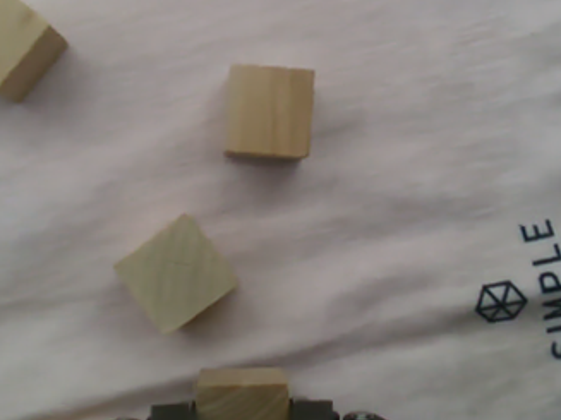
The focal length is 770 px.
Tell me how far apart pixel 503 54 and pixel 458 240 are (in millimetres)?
71

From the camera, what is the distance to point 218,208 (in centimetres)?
28.8

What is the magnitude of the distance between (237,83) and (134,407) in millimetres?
125

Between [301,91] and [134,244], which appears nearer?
[301,91]

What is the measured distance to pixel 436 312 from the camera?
29.0 cm

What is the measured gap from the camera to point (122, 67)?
0.287m

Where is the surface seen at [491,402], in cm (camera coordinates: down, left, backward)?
(7.1, -7.8, -29.2)

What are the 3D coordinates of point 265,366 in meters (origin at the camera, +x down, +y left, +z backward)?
(0.058, 0.006, -0.289)

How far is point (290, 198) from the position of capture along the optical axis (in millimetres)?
289

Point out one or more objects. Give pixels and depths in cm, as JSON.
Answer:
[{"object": "cloth", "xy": [96, 120], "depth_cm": 28.7}]

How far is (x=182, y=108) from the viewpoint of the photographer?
28.8cm

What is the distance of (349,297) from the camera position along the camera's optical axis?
290 millimetres

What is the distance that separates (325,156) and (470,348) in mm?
90

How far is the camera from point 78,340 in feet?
0.938

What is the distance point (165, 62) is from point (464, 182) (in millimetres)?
120

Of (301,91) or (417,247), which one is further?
(417,247)

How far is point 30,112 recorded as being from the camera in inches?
11.25
